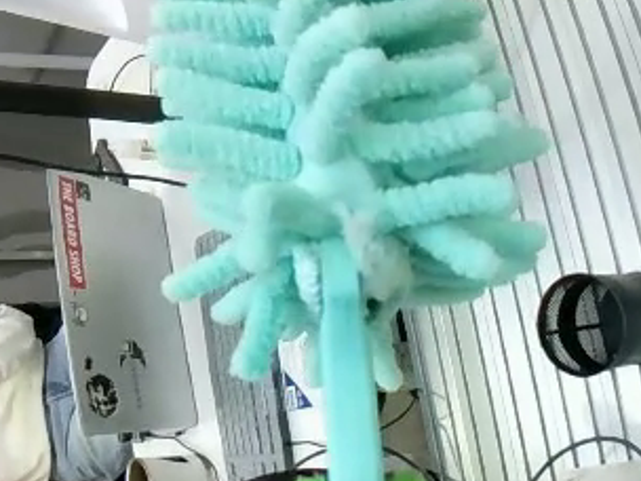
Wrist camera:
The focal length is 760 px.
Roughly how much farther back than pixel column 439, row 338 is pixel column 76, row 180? 16.1 cm
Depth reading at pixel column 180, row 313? 106.0 cm
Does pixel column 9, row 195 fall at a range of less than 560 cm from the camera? Yep
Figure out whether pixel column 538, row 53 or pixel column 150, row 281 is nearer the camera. Pixel column 538, row 53
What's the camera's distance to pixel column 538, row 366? 71.8 cm
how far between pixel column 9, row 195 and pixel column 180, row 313 205.9 cm
